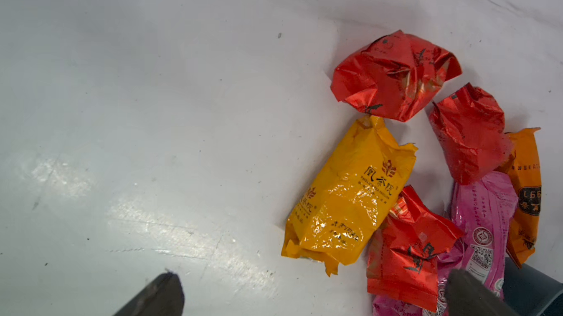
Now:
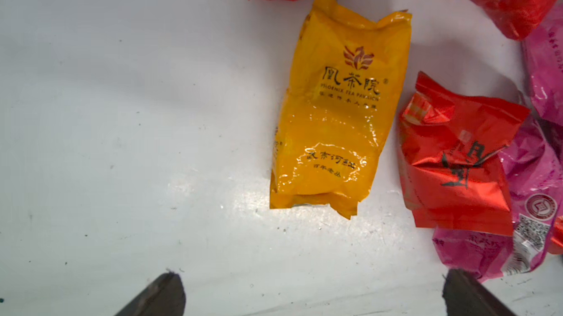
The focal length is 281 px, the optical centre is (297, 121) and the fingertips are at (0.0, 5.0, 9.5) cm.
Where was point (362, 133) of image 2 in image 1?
[371, 217]
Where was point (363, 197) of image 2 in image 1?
[349, 263]
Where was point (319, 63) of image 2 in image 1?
[366, 163]
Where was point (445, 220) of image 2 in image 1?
[393, 292]
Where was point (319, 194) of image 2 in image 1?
[317, 252]
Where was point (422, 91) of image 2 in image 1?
[405, 197]
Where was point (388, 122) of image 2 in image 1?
[385, 214]
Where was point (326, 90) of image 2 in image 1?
[363, 181]
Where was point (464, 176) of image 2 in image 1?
[419, 265]
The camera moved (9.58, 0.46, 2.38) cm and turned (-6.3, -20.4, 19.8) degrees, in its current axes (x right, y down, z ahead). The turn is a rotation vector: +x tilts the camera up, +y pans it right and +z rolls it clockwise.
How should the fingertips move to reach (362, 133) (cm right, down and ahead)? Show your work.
Same point in image 1: (371, 217)
Lens distortion: small
Without the rotation = (371, 217) rotated by (6.3, 20.4, -19.8) degrees = (519, 145)
Parallax in x = 519 - 362 = 157 px
Pixels from centre = 519 - 297 = 222 px
Depth = (focal length × move right - pixels from centre × move ahead) / parallax = (281 × 9.58 - 222 × 2.38) / 157 = (2691.98 - 528.36) / 157 = 2163.62 / 157 = 13.8 cm
Right of the camera = (x - centre x) × depth / focal length = (362 - 297) × 13.8 / 281 = 3.2 cm
Down from the camera = (y - centre y) × depth / focal length = (133 - 121) × 13.8 / 281 = 0.6 cm
From the fingertips = (right, down, depth) - fingertips = (3.2, 0.6, 13.8) - (0.0, 5.0, 9.5) = (3.2, -4.4, 4.3) cm
Between the fingers? no
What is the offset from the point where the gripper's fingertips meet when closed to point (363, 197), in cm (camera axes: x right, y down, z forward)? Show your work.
Same point in image 1: (349, 263)
Lens distortion: small
Without the rotation = (349, 263) rotated by (6.3, 20.4, -19.8) degrees = (506, 200)
Parallax in x = 506 - 363 = 143 px
Pixels from centre = 506 - 297 = 209 px
Depth = (focal length × move right - pixels from centre × move ahead) / parallax = (281 × 9.58 - 209 × 2.38) / 143 = (2691.98 - 497.42) / 143 = 2194.56 / 143 = 15.3 cm
Right of the camera ≈ 3.6 cm
Down from the camera ≈ 3.9 cm
From the fingertips = (right, down, depth) - fingertips = (3.6, 3.9, 15.3) - (0.0, 5.0, 9.5) = (3.6, -1.1, 5.8) cm
Between the fingers? no
